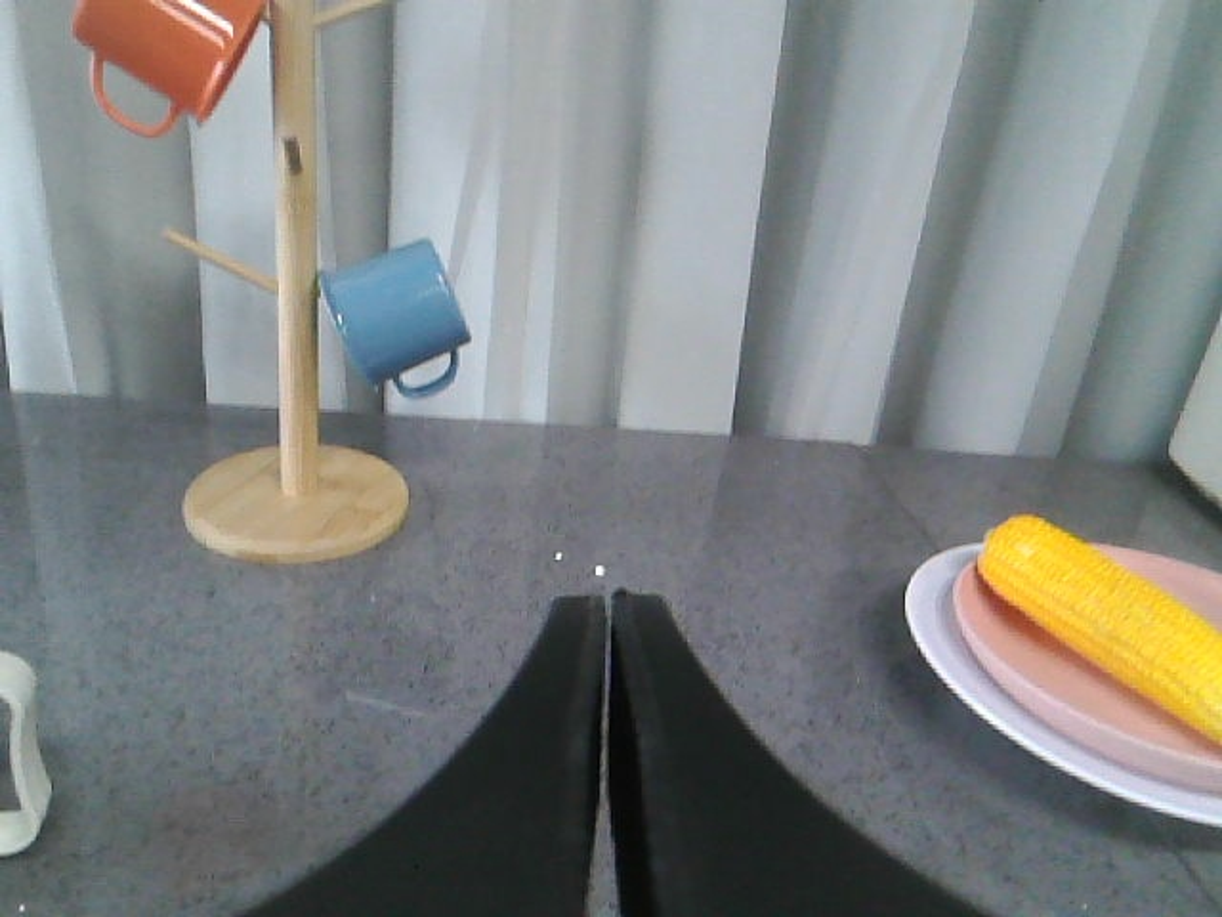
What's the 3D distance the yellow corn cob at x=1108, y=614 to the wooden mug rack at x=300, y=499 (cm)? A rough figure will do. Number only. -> 45
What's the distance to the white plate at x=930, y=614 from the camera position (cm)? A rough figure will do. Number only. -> 50
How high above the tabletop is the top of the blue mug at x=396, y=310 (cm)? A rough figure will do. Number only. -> 16
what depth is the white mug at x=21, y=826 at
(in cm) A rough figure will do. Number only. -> 34
